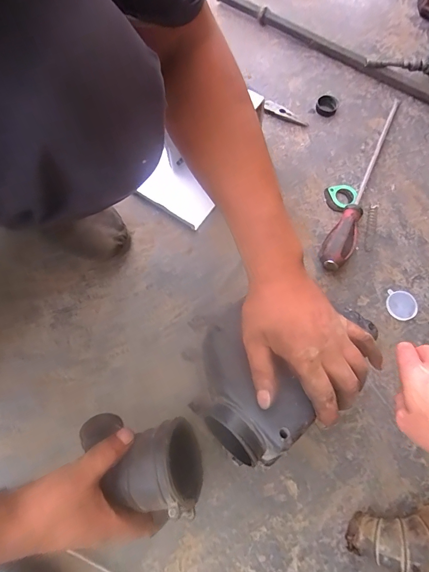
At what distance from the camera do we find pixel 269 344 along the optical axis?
341mm

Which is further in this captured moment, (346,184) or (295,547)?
(346,184)

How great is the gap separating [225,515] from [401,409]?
0.269 metres

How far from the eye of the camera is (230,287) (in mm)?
559

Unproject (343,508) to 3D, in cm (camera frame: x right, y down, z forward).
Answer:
(16.8, 28.9, 45.9)

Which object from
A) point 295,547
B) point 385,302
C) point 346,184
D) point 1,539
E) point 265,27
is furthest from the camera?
point 265,27

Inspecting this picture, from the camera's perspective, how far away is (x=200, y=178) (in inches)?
14.86

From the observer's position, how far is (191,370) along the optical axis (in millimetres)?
510

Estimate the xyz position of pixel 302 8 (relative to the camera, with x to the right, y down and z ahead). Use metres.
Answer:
(0.194, -0.610, 0.776)

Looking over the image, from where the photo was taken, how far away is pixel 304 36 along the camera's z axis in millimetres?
735

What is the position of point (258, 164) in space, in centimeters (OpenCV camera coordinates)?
(4.4, -12.1, 35.3)

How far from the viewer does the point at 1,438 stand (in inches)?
19.08

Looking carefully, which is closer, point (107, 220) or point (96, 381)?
point (96, 381)

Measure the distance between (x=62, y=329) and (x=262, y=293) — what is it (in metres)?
0.339

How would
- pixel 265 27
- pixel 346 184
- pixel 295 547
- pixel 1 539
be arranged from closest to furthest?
pixel 1 539, pixel 295 547, pixel 346 184, pixel 265 27

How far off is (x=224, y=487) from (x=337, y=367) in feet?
0.814

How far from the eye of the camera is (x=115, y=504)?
33.1 centimetres

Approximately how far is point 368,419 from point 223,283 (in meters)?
0.286

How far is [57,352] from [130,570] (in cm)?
29.7

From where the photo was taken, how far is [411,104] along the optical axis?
67.9cm

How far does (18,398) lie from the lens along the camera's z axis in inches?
19.91

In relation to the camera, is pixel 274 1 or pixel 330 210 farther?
pixel 274 1

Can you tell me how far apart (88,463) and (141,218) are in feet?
1.271
